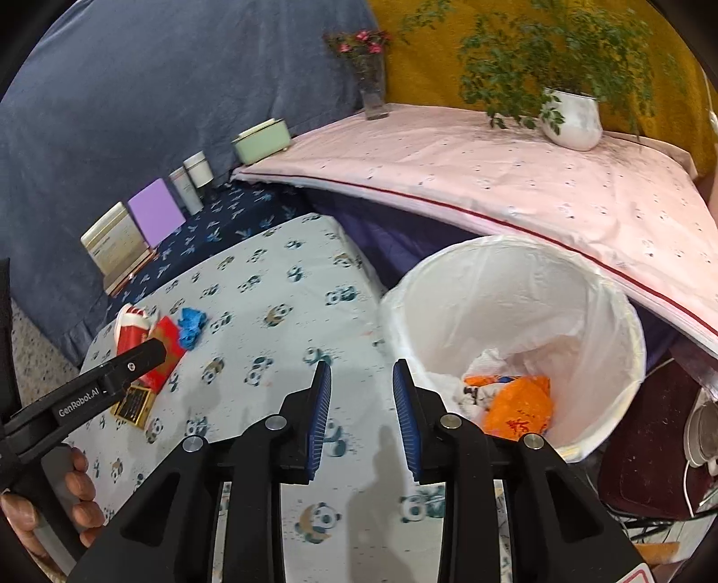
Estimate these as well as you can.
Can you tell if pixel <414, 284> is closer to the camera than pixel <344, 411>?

nope

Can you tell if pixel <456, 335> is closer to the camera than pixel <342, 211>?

yep

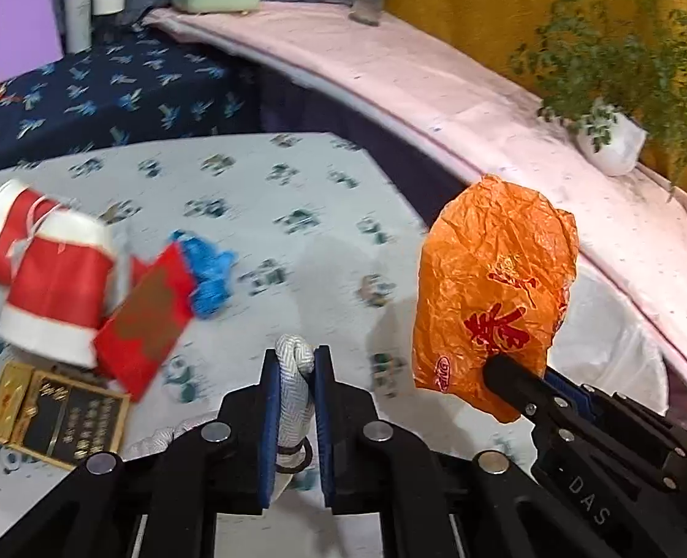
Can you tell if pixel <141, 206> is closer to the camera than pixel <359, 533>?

nope

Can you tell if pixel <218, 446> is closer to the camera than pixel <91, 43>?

yep

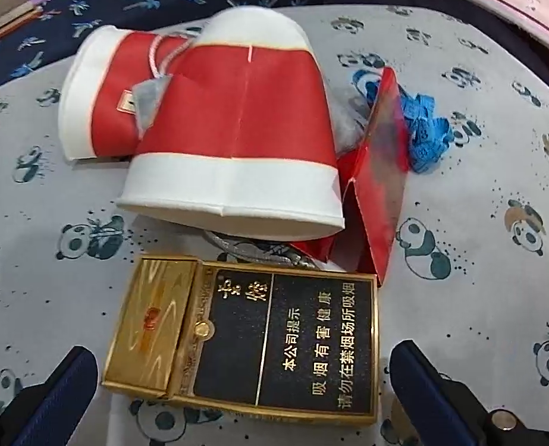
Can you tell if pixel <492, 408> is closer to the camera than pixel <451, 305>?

yep

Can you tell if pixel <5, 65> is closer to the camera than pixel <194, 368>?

nope

